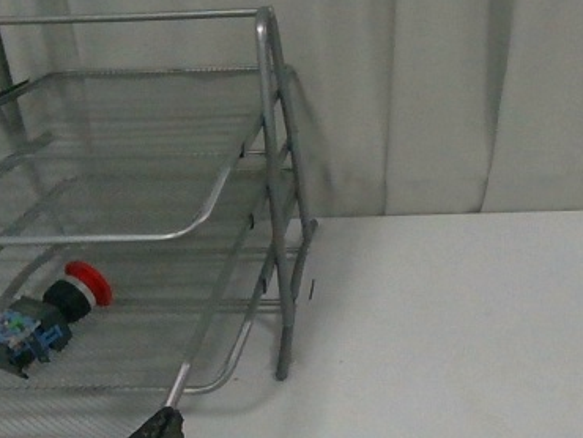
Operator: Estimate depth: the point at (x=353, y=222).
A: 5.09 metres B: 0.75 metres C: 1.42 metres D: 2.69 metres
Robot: B
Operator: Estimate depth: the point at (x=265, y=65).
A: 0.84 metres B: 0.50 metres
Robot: B
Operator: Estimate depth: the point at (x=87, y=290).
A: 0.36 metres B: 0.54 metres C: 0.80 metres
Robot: B
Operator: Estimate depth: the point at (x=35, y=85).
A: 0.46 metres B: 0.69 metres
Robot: B
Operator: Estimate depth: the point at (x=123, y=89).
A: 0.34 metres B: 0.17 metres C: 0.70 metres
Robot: C
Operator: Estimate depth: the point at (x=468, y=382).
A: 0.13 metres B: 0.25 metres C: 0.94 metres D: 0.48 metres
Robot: D
